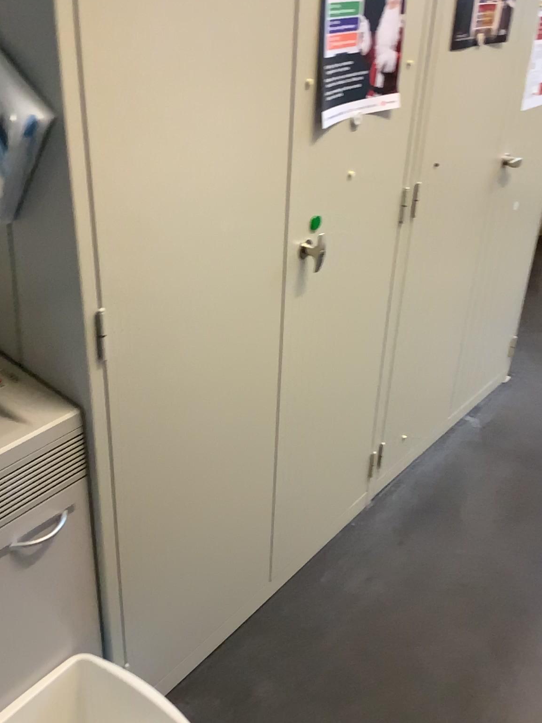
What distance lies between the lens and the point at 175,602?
1.65m

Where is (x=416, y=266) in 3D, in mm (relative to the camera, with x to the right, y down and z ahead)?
(402, -262, 2065)

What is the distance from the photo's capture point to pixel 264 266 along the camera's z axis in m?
1.48

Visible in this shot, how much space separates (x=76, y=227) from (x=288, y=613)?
1.24 metres

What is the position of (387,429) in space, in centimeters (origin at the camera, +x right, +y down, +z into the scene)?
(35, 20, 228)

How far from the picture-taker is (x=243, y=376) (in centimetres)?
156

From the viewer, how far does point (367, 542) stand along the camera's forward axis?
7.13 feet

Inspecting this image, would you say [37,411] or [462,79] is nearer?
[37,411]

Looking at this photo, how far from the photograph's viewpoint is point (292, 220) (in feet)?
4.94

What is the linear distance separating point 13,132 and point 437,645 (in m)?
1.52

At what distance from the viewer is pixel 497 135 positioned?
2197mm

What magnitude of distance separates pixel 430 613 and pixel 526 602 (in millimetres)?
262

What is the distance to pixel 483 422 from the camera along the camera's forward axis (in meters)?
2.74

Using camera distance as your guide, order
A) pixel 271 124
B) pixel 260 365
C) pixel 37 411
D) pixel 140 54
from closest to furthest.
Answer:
pixel 140 54
pixel 37 411
pixel 271 124
pixel 260 365

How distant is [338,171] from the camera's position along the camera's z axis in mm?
1563

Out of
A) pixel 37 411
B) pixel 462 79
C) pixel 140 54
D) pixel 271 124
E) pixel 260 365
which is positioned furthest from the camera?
pixel 462 79

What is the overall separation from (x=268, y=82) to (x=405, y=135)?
566mm

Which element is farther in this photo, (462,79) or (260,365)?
(462,79)

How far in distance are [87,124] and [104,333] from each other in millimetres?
334

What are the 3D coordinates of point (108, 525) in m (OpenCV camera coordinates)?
(-0.29, 0.29, 1.38)

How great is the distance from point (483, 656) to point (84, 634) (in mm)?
971

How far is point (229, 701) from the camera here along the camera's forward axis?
1.73 meters

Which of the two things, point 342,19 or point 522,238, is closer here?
point 342,19
